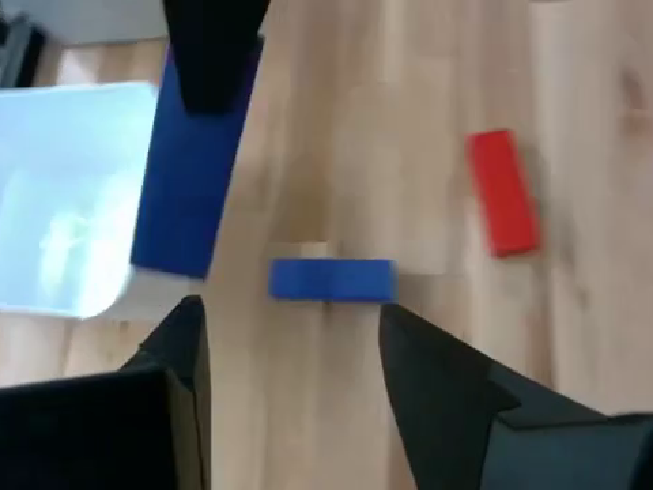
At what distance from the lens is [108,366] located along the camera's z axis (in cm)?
28.9

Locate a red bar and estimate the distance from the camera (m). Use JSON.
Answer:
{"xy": [501, 193], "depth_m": 0.265}

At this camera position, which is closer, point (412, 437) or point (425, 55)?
point (412, 437)

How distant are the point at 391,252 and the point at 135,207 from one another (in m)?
0.188

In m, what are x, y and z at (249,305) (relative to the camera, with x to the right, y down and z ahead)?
(-0.051, 0.040, 0.285)

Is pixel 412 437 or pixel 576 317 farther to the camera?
pixel 576 317

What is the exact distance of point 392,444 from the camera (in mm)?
249

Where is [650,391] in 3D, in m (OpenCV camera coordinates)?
(0.167, 0.076, 0.238)

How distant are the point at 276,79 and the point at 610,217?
23.8 cm

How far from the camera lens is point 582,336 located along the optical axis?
0.821ft

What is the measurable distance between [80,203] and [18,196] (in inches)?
2.46

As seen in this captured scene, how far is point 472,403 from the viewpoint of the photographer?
0.064 meters

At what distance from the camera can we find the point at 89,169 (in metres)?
0.331

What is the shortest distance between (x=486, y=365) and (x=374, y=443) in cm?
20.0

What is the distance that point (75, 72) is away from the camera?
0.371 m

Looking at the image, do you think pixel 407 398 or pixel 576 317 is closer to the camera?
pixel 407 398

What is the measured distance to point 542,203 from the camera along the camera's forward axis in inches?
10.81

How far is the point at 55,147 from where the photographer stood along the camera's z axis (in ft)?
1.052
